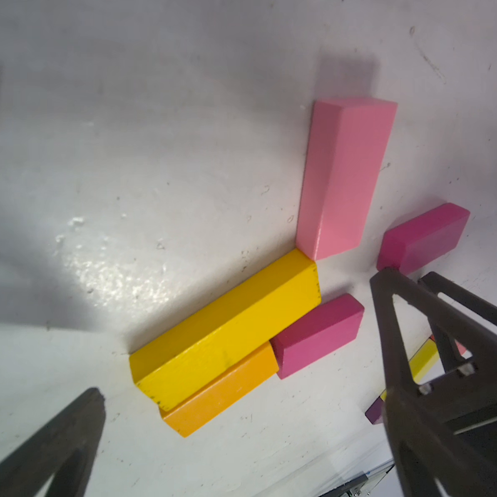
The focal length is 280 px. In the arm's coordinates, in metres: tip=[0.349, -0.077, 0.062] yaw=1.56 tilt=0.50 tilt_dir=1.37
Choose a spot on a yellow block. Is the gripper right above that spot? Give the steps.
Yellow block: pixel (226, 332)
Where the gripper would land: (213, 337)
Offset right in the image ~ 0.006 m
Offset up in the image ~ 0.000 m
Image right, in the arm's axes = (cos(yaw), sin(yaw)) = (cos(1.56), sin(1.56)) = (0.011, 1.000)
Image up, in the arm's axes = (-sin(yaw), cos(yaw)) = (-1.000, 0.011)
Move = offset right * image right + offset up * image up = 0.006 * (0.011, 1.000) + 0.000 * (-1.000, 0.011) = (0.000, 0.006) m
New position = tip + move = (0.349, -0.077) + (0.000, 0.006) = (0.349, -0.071) m
Length of the move = sqrt(0.000**2 + 0.006**2) = 0.006 m
Lined up (within 0.02 m)? 0.006 < 0.02, so yes
